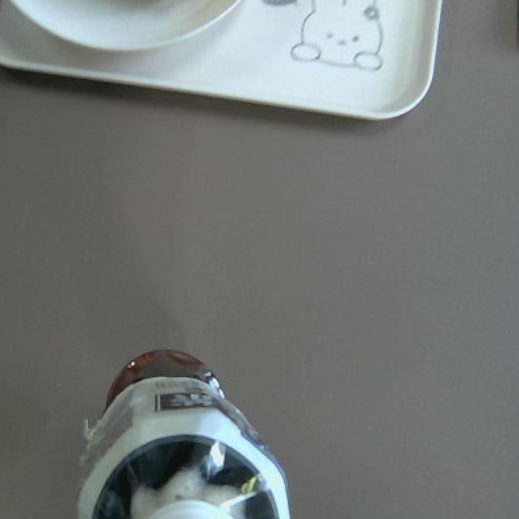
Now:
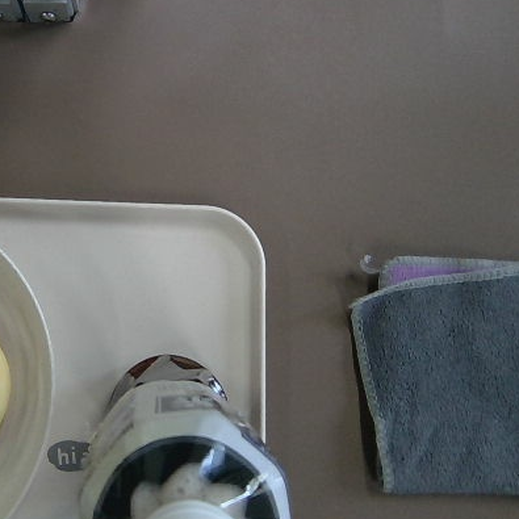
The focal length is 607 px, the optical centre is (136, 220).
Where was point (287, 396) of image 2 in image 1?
out of view
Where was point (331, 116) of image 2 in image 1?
out of view
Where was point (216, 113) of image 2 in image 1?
out of view
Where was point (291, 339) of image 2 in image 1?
out of view
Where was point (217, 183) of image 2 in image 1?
out of view
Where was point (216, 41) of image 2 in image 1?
out of view
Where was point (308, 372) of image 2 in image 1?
out of view
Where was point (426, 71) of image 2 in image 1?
out of view
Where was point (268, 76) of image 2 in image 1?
out of view
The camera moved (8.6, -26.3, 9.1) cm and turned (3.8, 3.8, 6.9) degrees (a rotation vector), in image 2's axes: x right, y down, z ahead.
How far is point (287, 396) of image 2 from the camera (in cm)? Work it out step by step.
In image 1: out of view, so can't triangulate
Estimated depth ≈ 34.1 cm
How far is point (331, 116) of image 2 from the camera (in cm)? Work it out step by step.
In image 1: out of view, so can't triangulate
Estimated depth ≈ 37.1 cm
